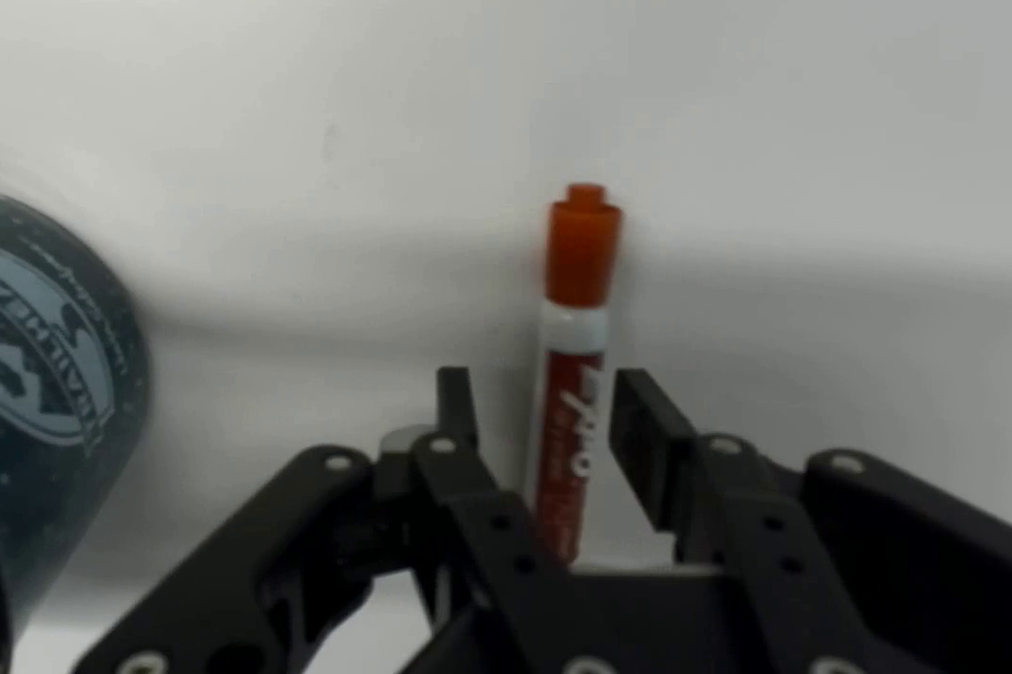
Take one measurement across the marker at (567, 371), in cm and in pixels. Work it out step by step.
Physical span ≈ 1.7 cm
Opposite edges: (536, 368), (601, 375)
Span in pixels = √((601 − 536)² + (375 − 368)²) = 65 px
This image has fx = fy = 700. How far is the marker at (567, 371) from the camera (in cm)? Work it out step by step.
Depth = focal length × physical span ÷ span in pixels = 700 × 1.7 ÷ 65 = 18.3 cm
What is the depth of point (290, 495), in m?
0.110
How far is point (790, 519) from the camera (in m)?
0.097
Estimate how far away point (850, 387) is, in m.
0.206
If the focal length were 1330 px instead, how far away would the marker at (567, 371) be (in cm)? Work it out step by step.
Depth = focal length × physical span ÷ span in pixels = 1330 × 1.7 ÷ 65 = 34.8 cm
